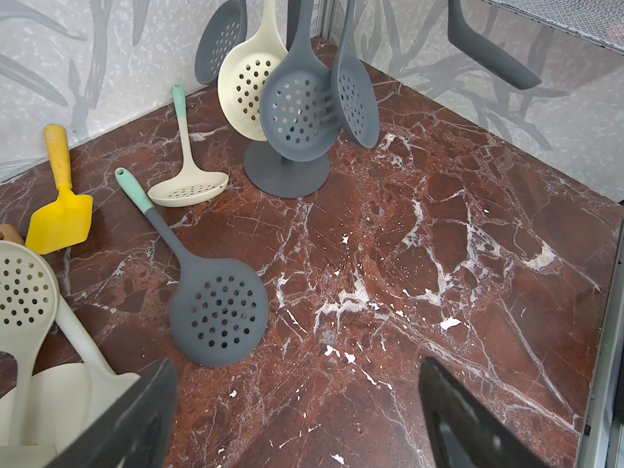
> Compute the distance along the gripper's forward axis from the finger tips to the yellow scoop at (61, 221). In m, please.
Still 0.249 metres.
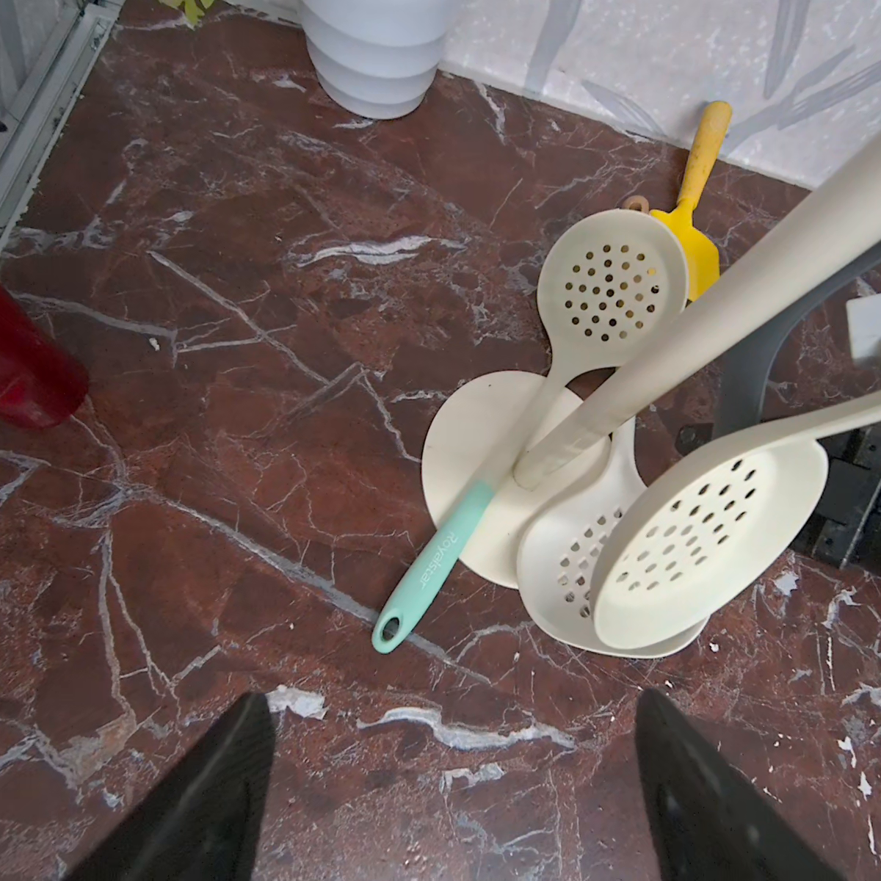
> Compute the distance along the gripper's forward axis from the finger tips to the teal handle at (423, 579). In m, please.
Still 0.153 metres.
